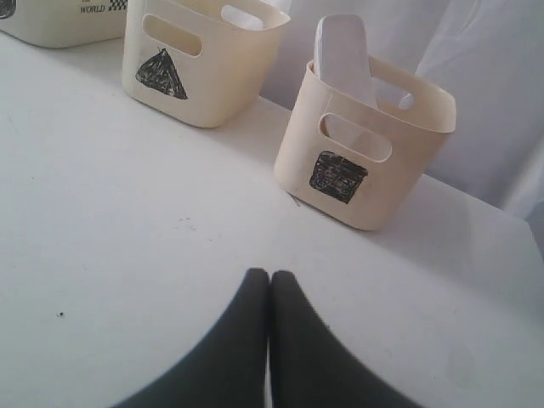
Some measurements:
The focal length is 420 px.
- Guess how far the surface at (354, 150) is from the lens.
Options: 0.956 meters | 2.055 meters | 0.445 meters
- 0.445 meters
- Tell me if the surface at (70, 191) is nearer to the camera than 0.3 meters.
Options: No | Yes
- No
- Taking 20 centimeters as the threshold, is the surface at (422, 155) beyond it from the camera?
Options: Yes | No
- Yes
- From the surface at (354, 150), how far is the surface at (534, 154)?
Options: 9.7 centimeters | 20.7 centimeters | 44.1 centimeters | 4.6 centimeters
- 44.1 centimeters
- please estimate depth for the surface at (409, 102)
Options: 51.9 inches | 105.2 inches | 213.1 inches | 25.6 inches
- 25.6 inches
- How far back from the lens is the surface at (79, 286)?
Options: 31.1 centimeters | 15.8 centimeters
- 31.1 centimeters
